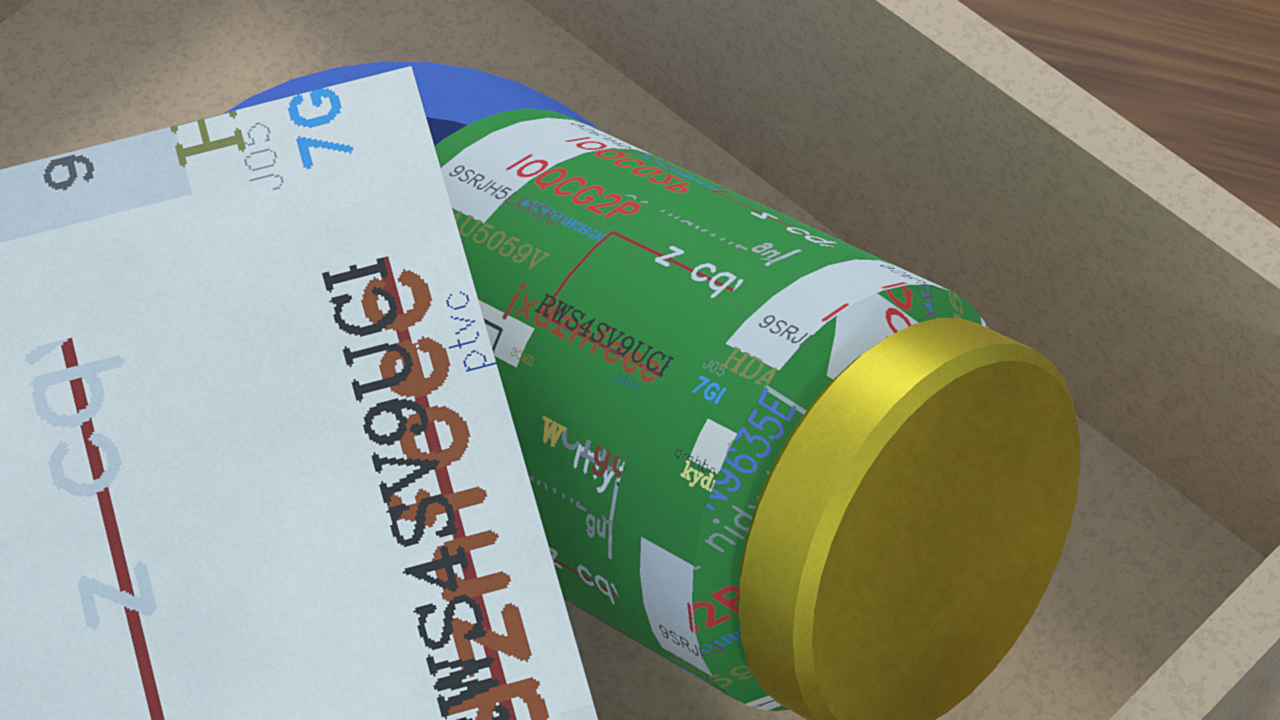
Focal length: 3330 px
Comparing how far the spot at (1045, 150) and the spot at (217, 680) are from the camera, the nearer is the spot at (217, 680).
The distance between the lens and the jar at (759, 429) is 0.49 m.
Looking through the camera, the spot at (945, 401) is about 0.49 m away.
Of the spot at (265, 292) and the spot at (1195, 523), the one sitting further away is the spot at (1195, 523).
Seen from the camera, the spot at (972, 418) lies at a depth of 0.50 m.
The distance between the lens and the spot at (575, 559) is 0.52 m.
